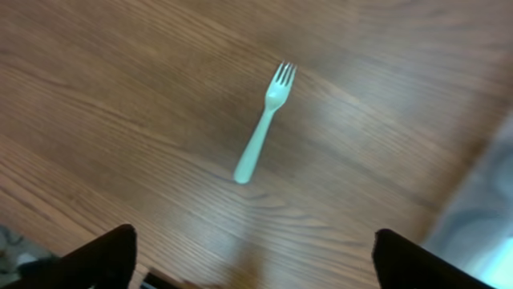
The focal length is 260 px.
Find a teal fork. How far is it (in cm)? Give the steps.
Pixel: (278, 91)
Edges: (239, 183), (290, 63)
Apparent size = √((290 − 239)² + (183 − 63)²) = 130 px
True size ≈ 16.2 cm
Distance from the camera = focal length × true size ÷ apparent size = 260 × 16.2 ÷ 130 = 32.4 cm
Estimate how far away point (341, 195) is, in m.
0.33
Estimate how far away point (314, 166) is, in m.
0.33
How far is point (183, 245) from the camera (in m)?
0.38
